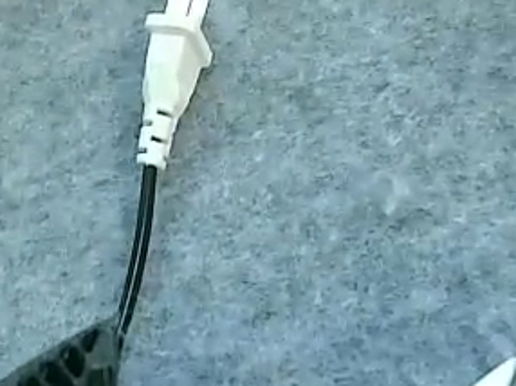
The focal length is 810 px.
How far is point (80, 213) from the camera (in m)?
0.216
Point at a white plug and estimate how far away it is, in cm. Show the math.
Location: (177, 51)
Opposite edges: (147, 68), (199, 72)
Size in the image = √((199 − 147)² + (72 − 68)²) = 52 px
True size ≈ 1.4 cm
Depth = focal length × true size / size in the image = 810 × 1.4 / 52 = 21.8 cm
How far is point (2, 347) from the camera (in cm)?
20.6
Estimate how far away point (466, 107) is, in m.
0.200
